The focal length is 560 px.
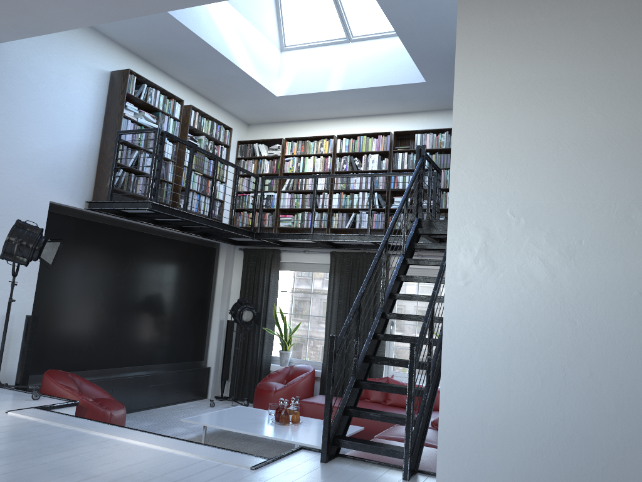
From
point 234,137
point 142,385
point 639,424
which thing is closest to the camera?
point 639,424

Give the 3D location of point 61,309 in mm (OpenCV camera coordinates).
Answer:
(-2927, 1024, 6258)

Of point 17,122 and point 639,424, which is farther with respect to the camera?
point 17,122

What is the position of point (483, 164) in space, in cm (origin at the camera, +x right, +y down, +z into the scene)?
(92, -31, 314)

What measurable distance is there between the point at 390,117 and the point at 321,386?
4.14 m

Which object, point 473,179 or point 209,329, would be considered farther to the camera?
point 209,329

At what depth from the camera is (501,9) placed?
3.26 m

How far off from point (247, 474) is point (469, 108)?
8.27 feet

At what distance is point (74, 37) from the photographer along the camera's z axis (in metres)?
6.26

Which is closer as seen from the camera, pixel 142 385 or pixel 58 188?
pixel 58 188

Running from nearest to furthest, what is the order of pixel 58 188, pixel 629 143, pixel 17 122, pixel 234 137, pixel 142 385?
pixel 629 143
pixel 17 122
pixel 58 188
pixel 142 385
pixel 234 137

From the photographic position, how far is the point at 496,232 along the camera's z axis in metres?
3.05

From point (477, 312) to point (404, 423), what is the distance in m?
1.23

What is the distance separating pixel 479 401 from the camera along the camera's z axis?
2.93 m

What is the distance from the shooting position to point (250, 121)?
9.39 meters

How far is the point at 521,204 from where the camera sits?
9.90 feet

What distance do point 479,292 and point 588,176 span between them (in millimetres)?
830

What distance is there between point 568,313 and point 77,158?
17.9 ft

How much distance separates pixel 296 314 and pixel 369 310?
1.32 m

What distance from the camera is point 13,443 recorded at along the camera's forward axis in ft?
11.6

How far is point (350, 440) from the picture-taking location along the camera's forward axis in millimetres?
3787

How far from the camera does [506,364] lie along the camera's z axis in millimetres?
2906

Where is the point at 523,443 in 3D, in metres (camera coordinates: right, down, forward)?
(1.02, 1.13, 2.81)
